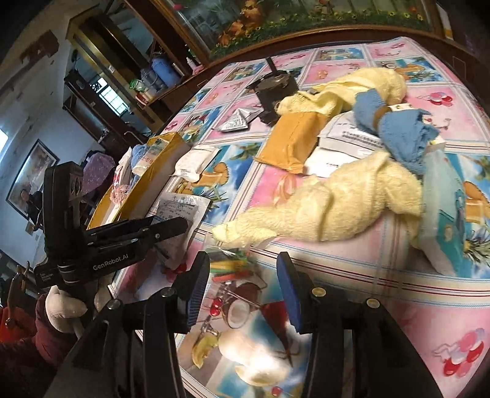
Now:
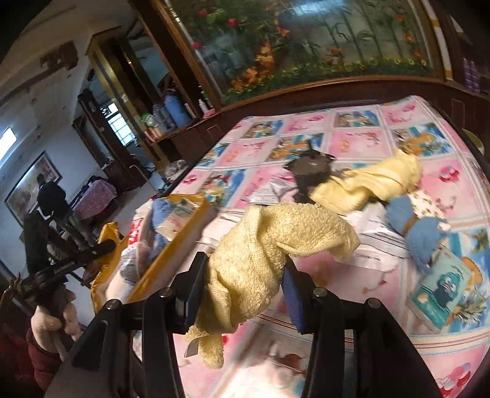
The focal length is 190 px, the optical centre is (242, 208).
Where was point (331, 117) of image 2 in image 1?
[313, 54]
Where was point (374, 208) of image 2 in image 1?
[345, 114]
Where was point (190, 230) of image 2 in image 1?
[163, 165]
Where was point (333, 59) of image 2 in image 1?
[322, 9]
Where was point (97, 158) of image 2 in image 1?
[92, 132]
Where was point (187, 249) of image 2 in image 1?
[162, 183]
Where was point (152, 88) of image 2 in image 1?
[140, 55]
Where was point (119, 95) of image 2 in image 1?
[106, 67]
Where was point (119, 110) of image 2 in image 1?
[108, 83]
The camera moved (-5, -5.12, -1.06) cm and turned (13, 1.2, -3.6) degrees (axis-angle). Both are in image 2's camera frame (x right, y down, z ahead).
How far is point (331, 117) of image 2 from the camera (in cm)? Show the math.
Match in image 1: (313, 54)
Lens distortion: too large to triangulate
Estimated depth ~ 46.3 cm
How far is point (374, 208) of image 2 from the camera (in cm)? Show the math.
Match in image 1: (345, 114)
Lens distortion: too large to triangulate
Estimated depth ~ 18.2 cm
